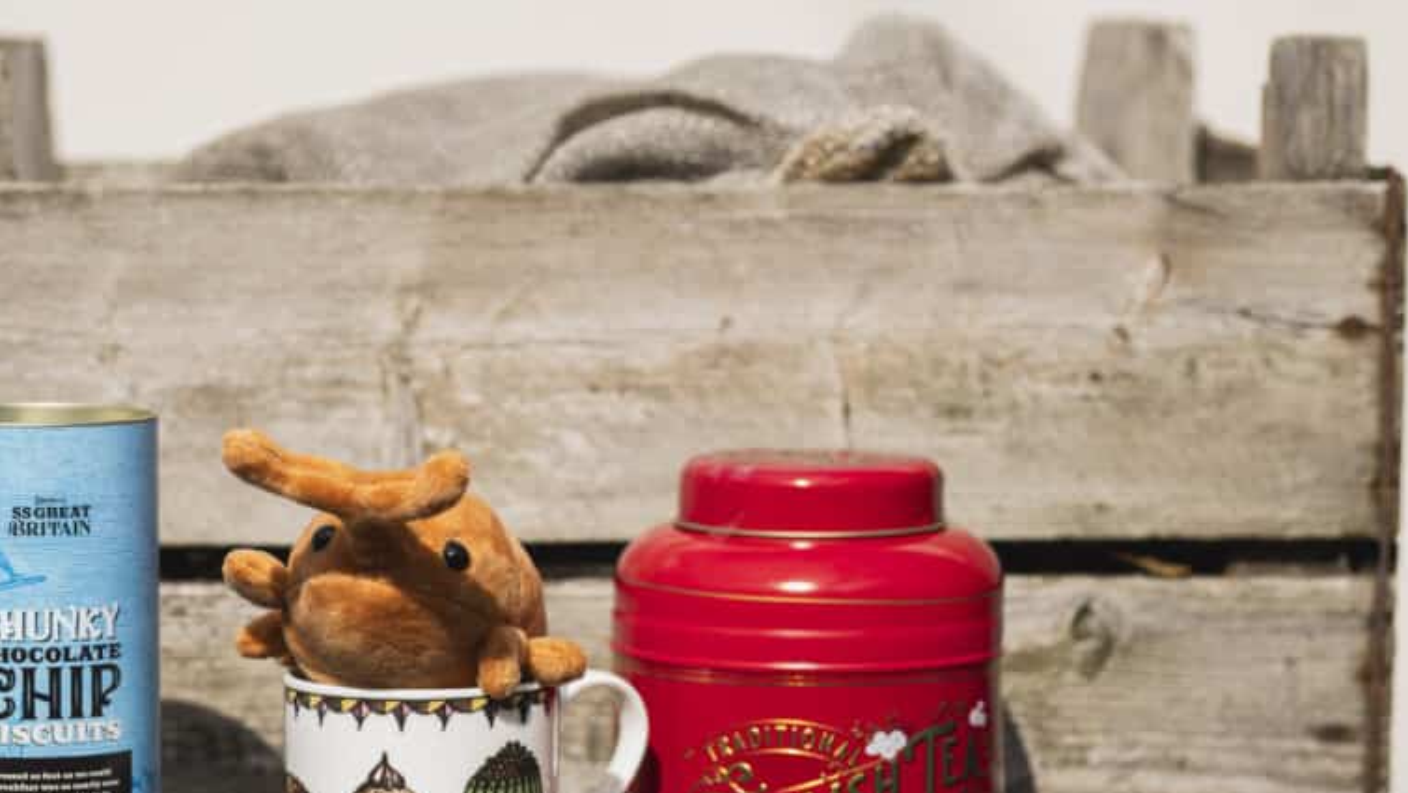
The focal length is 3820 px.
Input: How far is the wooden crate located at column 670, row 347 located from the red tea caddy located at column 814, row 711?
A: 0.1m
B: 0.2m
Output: B
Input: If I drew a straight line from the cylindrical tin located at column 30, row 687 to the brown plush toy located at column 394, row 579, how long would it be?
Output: 0.1m
